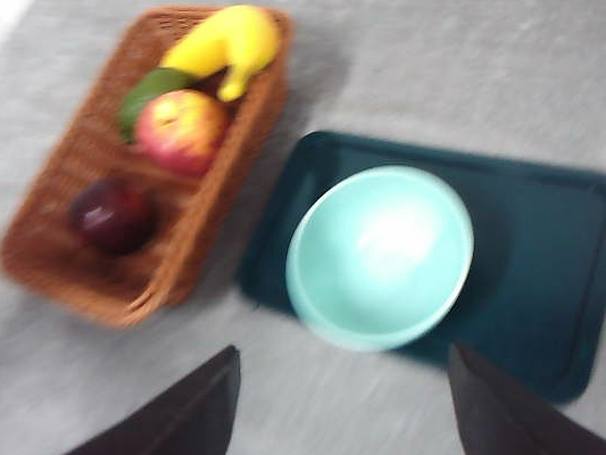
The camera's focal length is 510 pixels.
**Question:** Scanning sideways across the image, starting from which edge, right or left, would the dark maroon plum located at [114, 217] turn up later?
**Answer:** right

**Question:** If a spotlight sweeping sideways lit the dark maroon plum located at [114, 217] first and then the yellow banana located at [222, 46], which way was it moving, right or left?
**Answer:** right

